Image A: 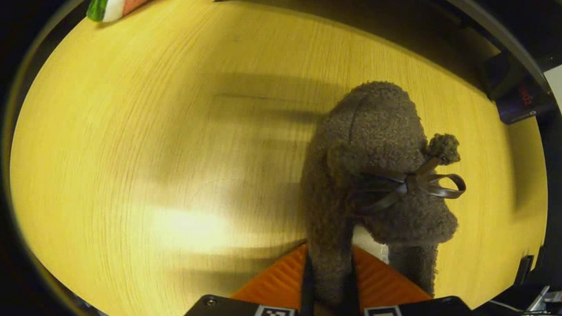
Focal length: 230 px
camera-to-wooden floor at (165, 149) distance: 159 millimetres
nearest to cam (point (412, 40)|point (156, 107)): point (156, 107)
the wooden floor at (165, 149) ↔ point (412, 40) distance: 338 millimetres
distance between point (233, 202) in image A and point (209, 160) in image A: 39 millimetres
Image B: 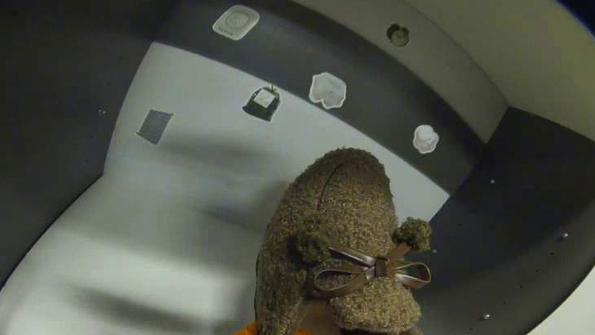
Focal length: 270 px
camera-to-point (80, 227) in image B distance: 176 millimetres
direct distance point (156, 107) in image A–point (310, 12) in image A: 209 millimetres
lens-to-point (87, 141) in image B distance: 188 millimetres
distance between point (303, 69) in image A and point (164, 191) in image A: 168 millimetres
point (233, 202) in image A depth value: 157 millimetres
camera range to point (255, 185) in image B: 312 millimetres
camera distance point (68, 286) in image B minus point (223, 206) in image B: -189 millimetres
